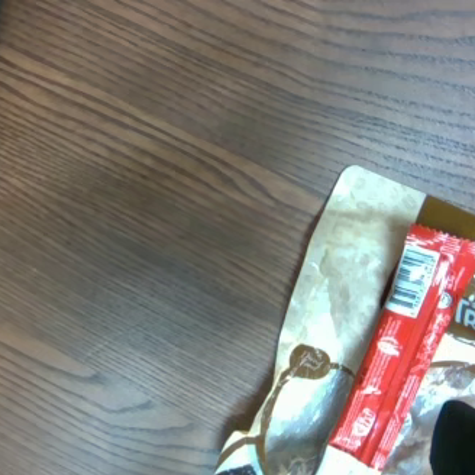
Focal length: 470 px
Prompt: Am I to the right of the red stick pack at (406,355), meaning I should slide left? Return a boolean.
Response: False

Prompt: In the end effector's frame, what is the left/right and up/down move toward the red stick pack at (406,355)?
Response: 11.2 cm right, 6.9 cm down.

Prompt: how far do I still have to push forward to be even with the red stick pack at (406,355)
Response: Approximately 11.4 cm.

